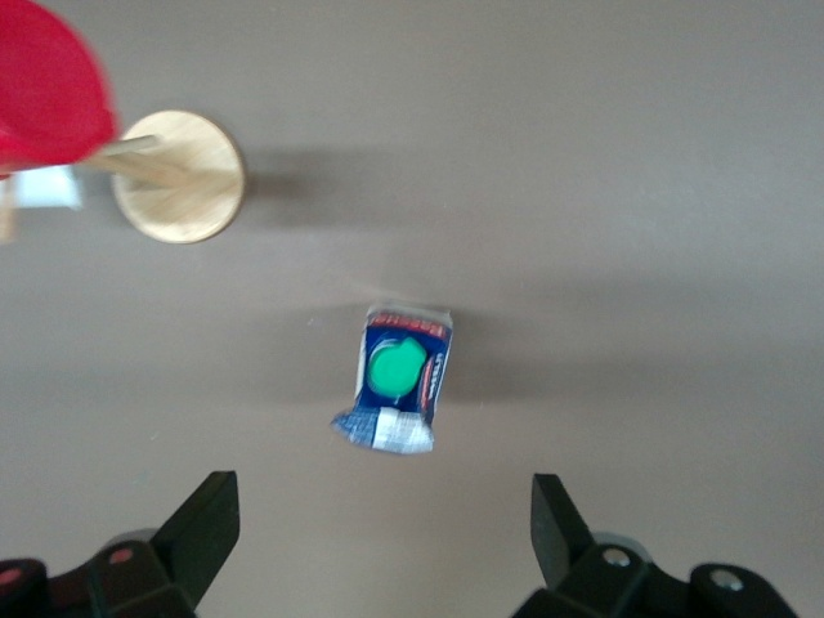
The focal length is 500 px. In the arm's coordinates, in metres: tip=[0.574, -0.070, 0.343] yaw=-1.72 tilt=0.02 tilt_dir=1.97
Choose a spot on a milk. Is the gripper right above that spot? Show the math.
Milk: pixel (398, 376)
Spot straight below the gripper: (403, 390)
Error right in the image ≈ -0.002 m
Error up in the image ≈ 0.010 m
Image right, in the arm's axes = (cos(yaw), sin(yaw)) = (cos(-1.72), sin(-1.72)) = (-0.149, -0.989)
Image up, in the arm's axes = (-sin(yaw), cos(yaw)) = (0.989, -0.149)
Move = error right × image right + error up × image up = -0.002 × (-0.149, -0.989) + 0.010 × (0.989, -0.149) = (0.010, 0.000) m
Target = tip + move = (0.574, -0.070) + (0.010, 0.000) = (0.584, -0.070) m
Length of the move = √(0.010² + 0.000²) = 0.010 m
Lined up (within 0.02 m)? 0.010 < 0.02, so yes
